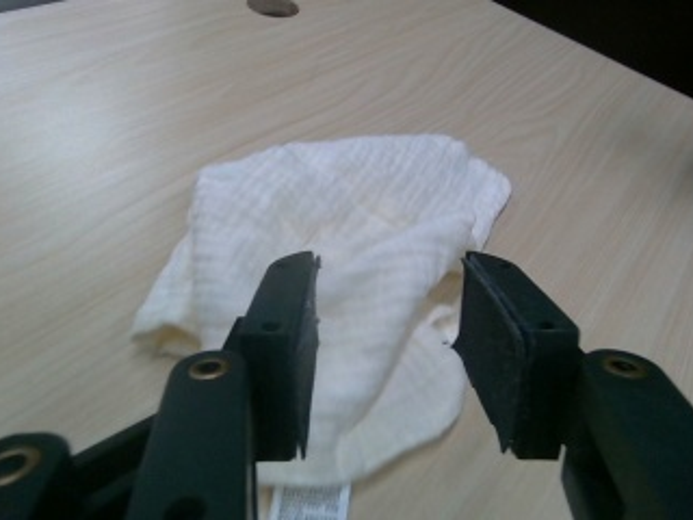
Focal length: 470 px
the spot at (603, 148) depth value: 0.381 meters
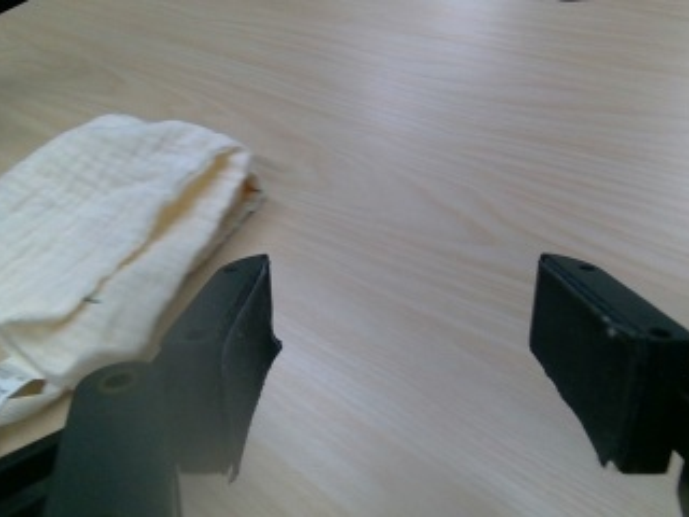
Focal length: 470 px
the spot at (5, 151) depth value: 0.340 meters
